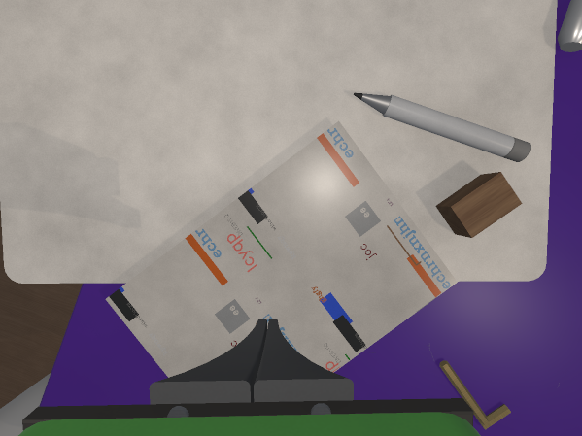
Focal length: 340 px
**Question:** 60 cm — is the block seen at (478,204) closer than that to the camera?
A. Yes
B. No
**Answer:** A

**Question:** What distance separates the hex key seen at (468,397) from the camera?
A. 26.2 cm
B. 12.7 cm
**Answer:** A

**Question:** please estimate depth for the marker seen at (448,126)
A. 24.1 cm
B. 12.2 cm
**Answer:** A

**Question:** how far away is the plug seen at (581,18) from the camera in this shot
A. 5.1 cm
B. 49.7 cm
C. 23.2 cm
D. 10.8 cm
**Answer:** C

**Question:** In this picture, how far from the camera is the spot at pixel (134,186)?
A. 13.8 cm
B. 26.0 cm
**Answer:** B

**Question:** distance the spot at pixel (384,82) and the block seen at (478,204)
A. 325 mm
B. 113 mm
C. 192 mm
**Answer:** B

